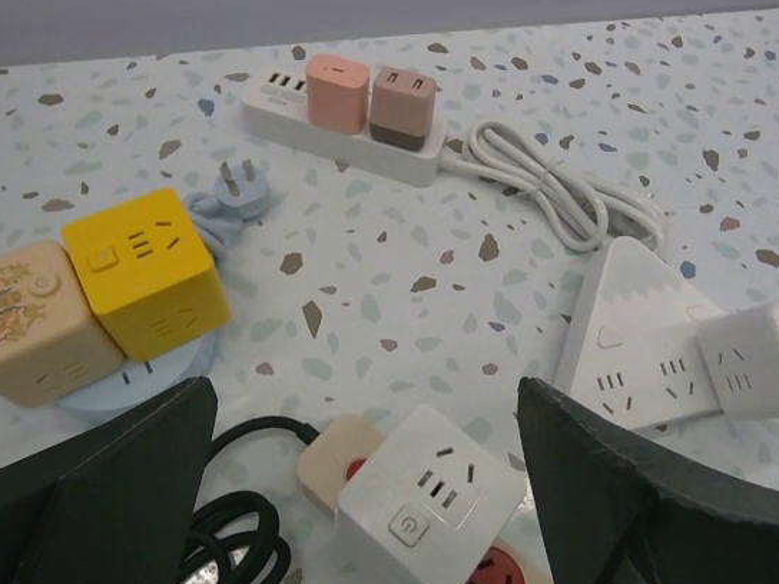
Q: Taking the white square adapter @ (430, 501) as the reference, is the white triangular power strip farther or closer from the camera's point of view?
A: Farther
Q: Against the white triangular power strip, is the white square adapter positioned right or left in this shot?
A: Left
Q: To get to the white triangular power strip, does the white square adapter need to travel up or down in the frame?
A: Up
